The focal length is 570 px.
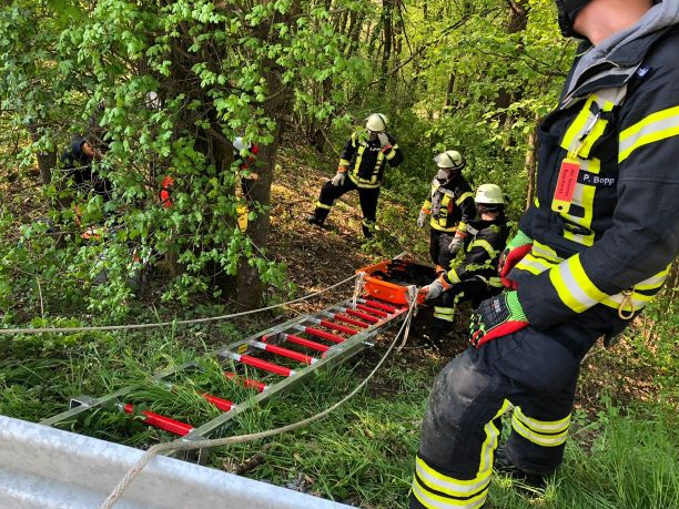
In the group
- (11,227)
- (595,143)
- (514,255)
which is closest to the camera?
(595,143)

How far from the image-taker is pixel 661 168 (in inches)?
66.2

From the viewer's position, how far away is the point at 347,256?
7.88 meters

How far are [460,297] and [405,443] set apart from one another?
291 centimetres

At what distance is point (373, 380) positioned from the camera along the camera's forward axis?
456 cm

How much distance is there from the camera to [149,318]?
4.37 meters

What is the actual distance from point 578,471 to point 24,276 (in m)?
3.93

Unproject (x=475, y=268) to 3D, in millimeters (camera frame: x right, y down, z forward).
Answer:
(1293, 137, 5439)

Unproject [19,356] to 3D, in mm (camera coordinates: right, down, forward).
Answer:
(-1874, 598, 3341)

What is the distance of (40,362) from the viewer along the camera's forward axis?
329 cm

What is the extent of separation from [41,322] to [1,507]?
1899mm

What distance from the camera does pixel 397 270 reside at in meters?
6.58

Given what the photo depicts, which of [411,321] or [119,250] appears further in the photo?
[411,321]

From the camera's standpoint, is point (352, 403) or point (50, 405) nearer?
point (50, 405)

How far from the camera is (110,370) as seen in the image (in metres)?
3.34

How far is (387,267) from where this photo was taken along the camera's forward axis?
21.3 feet

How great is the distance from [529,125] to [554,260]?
4201 millimetres

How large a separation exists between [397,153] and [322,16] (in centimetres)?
535

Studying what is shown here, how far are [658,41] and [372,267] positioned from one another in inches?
180

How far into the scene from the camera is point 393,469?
8.95 ft

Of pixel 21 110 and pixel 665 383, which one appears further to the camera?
pixel 665 383

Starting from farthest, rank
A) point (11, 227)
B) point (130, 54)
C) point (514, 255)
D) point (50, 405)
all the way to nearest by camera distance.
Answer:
point (11, 227) > point (130, 54) > point (50, 405) > point (514, 255)

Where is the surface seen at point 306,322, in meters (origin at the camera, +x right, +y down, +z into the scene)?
(-0.28, 0.58, 4.87)
